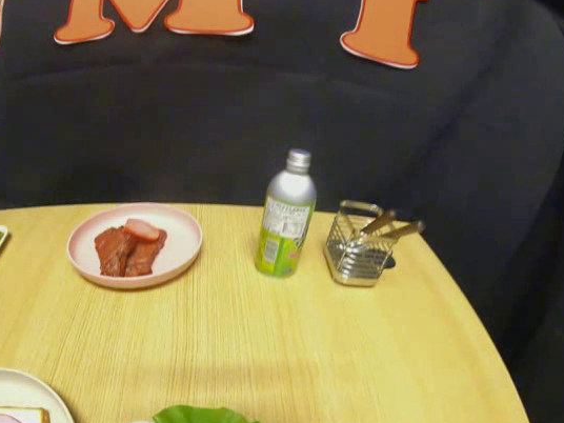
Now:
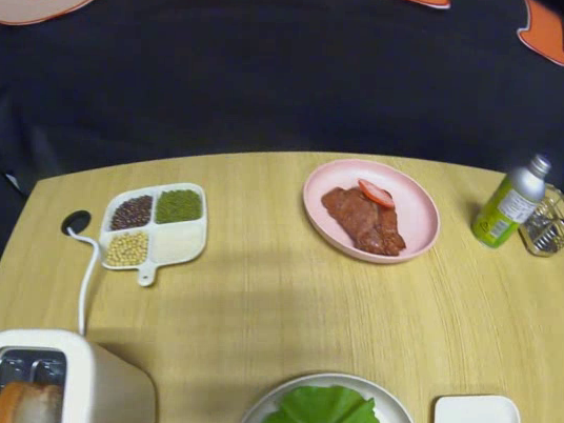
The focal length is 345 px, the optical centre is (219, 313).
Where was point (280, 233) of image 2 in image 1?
[48, 264]
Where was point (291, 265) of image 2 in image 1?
[42, 289]
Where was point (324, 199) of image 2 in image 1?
[97, 237]
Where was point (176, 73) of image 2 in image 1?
[32, 136]
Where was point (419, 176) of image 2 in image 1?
[213, 217]
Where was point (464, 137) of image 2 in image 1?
hidden
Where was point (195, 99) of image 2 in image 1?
[44, 160]
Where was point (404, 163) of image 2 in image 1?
[208, 209]
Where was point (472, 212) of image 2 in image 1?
[266, 247]
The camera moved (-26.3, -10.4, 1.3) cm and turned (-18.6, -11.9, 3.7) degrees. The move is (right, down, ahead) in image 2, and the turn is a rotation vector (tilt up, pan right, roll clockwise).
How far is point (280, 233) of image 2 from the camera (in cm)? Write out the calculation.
Match in image 1: (48, 264)
Lens distortion: too large to triangulate
Estimated depth ~ 47.3 cm
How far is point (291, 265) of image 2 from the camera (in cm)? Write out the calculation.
Match in image 1: (42, 289)
Lens distortion: too large to triangulate
Estimated depth ~ 44.6 cm
